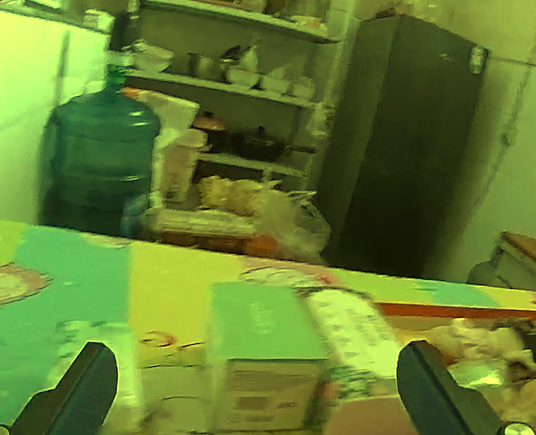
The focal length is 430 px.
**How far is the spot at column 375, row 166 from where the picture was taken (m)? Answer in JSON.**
{"value_m": 2.00}

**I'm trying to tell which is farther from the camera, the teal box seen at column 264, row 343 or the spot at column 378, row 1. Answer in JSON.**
{"value": "spot at column 378, row 1"}

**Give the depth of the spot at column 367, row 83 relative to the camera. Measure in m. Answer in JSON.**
{"value_m": 2.03}

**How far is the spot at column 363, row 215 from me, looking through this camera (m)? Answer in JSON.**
{"value_m": 2.07}

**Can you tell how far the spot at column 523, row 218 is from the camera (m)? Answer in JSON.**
{"value_m": 1.81}

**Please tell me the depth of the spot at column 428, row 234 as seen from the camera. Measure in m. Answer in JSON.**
{"value_m": 2.20}

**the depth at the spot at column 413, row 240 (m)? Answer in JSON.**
{"value_m": 2.19}

